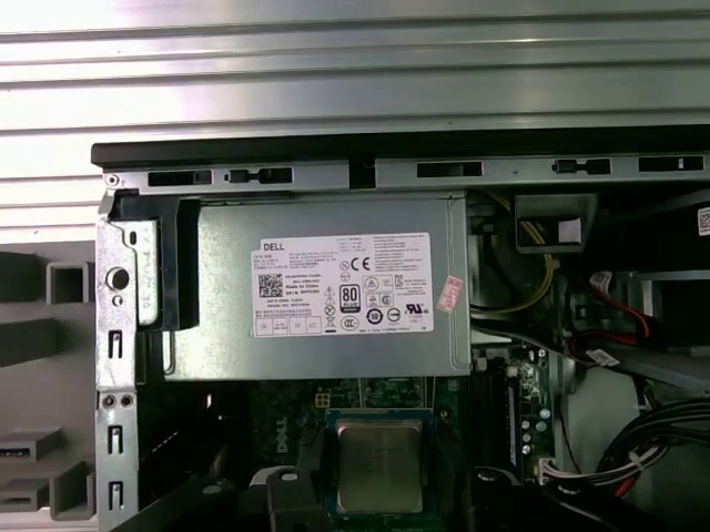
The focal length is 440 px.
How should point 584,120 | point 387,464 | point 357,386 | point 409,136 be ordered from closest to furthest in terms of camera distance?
1. point 387,464
2. point 409,136
3. point 357,386
4. point 584,120

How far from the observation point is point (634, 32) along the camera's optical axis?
35.1cm

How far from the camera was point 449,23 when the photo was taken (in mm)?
354

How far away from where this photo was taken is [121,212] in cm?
18.1

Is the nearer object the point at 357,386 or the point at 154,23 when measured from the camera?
the point at 357,386

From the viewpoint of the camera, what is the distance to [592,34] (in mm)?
352

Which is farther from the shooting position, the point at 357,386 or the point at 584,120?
the point at 584,120

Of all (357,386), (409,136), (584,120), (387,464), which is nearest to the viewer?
(387,464)

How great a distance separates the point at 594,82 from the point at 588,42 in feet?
0.11

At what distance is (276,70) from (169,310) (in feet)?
0.82

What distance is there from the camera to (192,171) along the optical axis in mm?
183

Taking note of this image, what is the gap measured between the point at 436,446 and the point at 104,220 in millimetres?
155

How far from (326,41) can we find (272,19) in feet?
0.16

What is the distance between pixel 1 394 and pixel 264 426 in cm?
21.2

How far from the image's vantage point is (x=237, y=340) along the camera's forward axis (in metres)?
0.19

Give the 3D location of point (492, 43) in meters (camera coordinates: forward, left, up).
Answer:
(0.353, -0.111, 0.185)

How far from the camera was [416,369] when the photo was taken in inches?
7.41

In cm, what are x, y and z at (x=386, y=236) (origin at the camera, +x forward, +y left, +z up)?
(19.0, -1.3, 1.5)

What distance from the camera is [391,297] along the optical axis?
189mm

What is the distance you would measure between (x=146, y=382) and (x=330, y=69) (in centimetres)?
28.0

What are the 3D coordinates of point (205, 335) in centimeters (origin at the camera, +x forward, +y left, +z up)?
(19.0, 6.5, -2.8)

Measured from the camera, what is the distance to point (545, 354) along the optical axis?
32.6 centimetres

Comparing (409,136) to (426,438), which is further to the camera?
(409,136)
